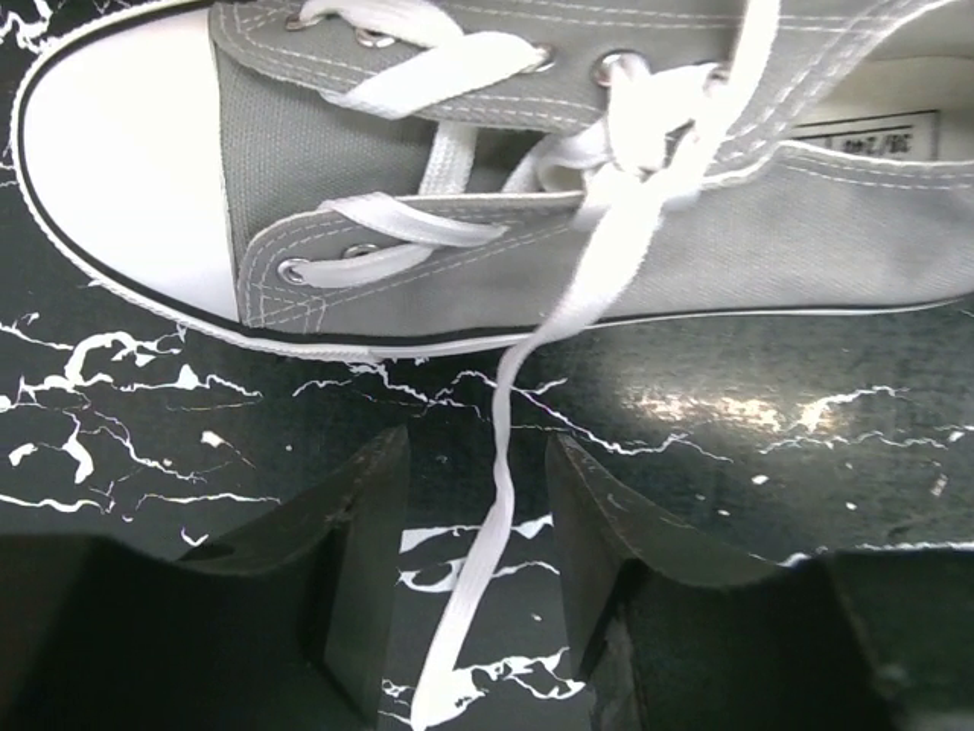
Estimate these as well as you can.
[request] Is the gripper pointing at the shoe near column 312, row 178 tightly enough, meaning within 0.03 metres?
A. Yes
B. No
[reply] B. No
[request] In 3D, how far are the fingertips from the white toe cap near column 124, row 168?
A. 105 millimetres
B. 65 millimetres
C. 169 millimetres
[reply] A. 105 millimetres
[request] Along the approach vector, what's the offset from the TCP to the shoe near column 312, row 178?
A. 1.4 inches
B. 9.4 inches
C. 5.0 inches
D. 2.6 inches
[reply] A. 1.4 inches
